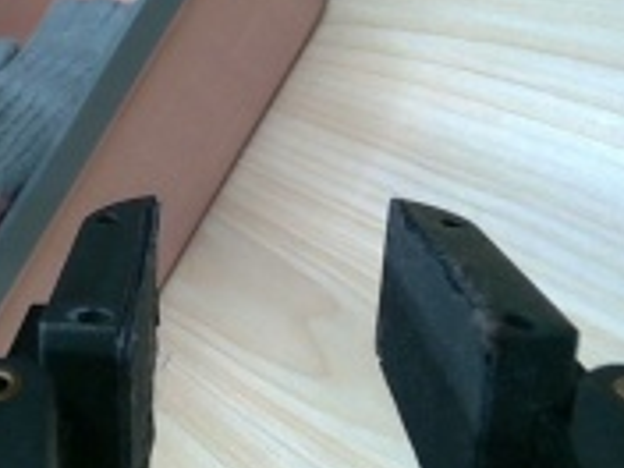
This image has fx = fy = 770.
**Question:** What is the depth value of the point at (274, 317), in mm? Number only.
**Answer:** 294

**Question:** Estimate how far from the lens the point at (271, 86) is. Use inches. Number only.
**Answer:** 13.0

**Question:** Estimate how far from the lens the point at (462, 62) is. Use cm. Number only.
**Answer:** 29.5

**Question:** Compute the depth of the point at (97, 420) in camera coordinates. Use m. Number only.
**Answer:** 0.071

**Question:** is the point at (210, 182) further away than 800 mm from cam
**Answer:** no

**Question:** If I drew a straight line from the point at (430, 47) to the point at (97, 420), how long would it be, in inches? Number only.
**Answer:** 10.2

